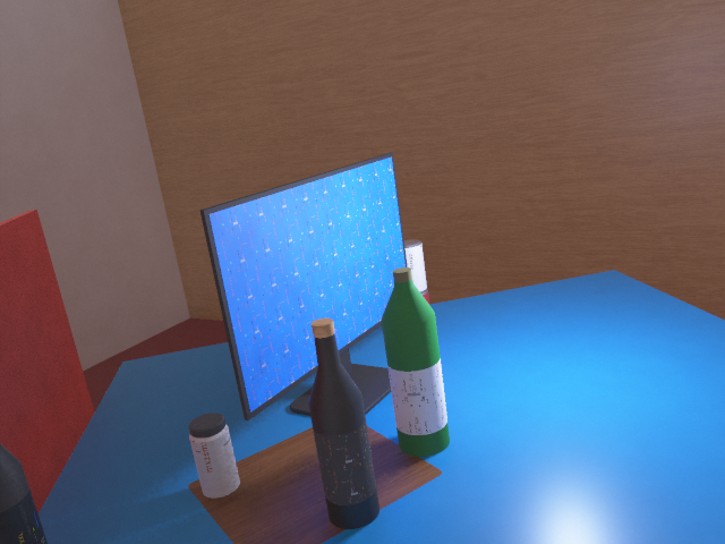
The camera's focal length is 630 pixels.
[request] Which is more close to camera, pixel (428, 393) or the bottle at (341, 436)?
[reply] the bottle at (341, 436)
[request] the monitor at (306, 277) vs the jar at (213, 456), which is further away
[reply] the monitor
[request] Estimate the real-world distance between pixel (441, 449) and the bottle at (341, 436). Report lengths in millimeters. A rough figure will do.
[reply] 262 millimetres
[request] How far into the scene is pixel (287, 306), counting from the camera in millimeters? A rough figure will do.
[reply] 1130 millimetres
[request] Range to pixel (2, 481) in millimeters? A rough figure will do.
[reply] 793 millimetres
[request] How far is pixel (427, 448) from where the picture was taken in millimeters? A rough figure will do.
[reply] 1044 millimetres
